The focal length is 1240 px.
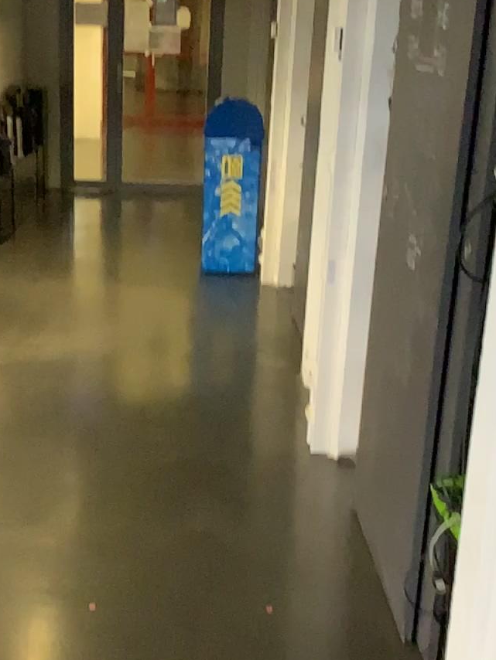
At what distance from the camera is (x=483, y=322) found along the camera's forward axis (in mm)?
2664

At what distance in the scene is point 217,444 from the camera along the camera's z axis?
189 inches

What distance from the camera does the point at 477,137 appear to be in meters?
2.79

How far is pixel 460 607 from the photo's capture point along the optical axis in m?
2.58

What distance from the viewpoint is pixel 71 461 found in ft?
14.8

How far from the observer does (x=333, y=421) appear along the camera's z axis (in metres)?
4.74

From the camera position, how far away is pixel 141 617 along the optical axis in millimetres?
3340

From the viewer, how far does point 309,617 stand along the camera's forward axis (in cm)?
341

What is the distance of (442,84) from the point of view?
3077 millimetres
